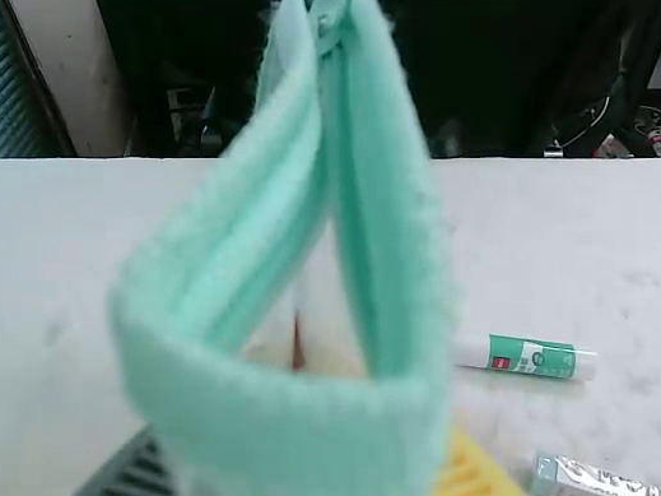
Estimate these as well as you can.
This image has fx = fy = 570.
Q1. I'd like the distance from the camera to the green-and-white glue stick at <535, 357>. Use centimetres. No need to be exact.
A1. ~33cm

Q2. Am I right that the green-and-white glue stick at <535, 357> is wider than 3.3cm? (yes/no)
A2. No

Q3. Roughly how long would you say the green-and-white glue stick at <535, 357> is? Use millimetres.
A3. ~76mm

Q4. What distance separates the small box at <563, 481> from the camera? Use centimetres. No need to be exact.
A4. ~27cm

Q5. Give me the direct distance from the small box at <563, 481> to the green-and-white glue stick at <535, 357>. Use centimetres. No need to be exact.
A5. ~7cm

